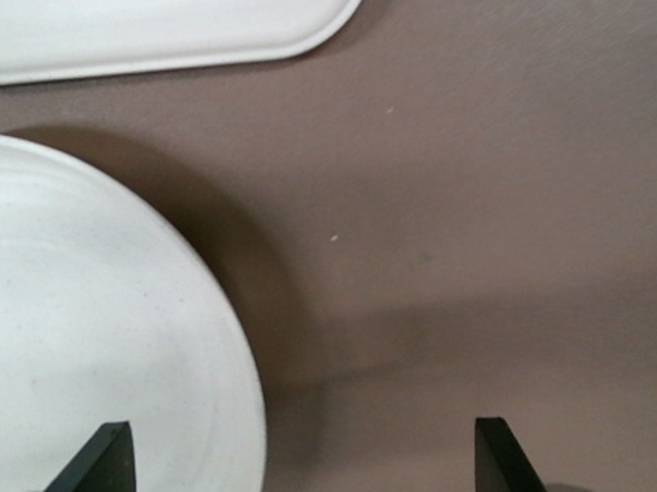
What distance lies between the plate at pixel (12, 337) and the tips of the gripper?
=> 13.2 cm.
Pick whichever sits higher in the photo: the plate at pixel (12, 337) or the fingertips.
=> The plate at pixel (12, 337).
